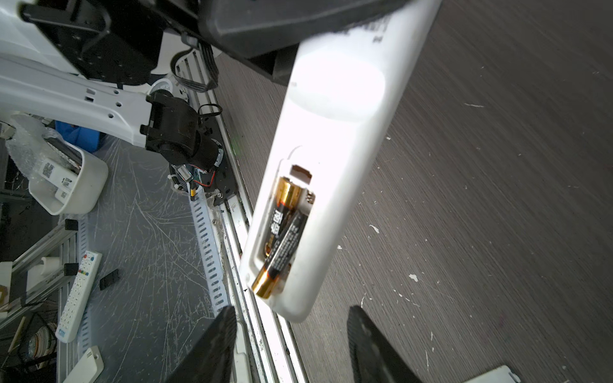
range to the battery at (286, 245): 101 millimetres.
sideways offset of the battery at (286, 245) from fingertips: 2 millimetres to the left.
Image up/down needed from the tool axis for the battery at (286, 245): Up.
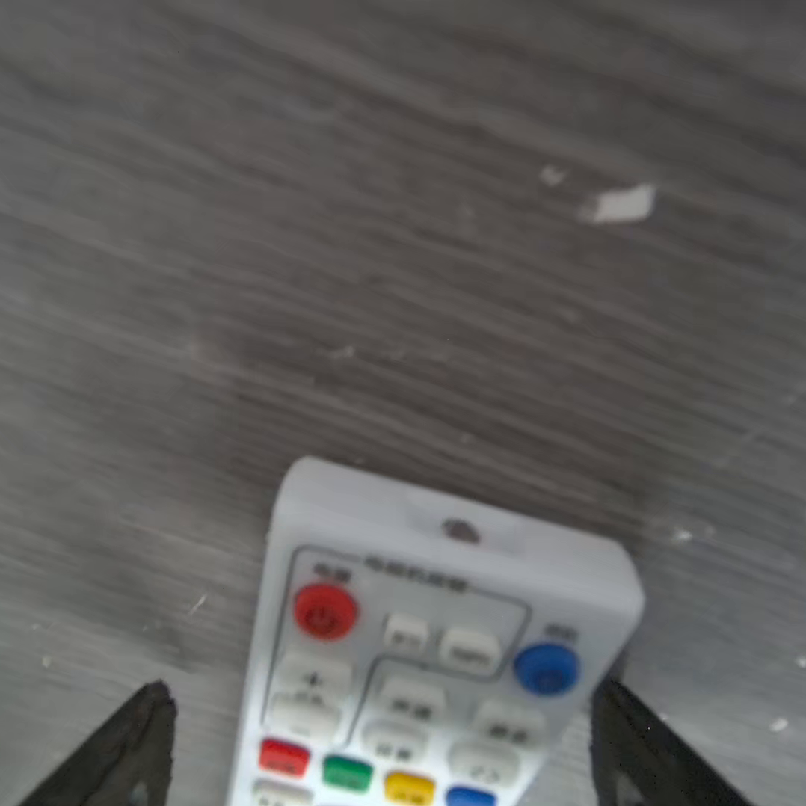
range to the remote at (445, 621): 65 millimetres.
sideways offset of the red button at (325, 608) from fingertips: 6 millimetres to the left.
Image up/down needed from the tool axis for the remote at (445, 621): Up.
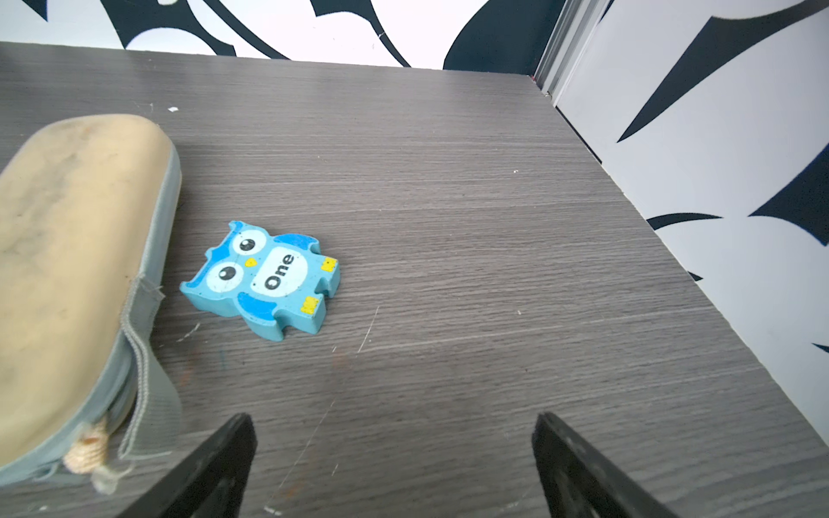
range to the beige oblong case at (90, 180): 141 millimetres.
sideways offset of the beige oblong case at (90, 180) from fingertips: 146 millimetres to the left.
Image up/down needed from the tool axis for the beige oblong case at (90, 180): Up.
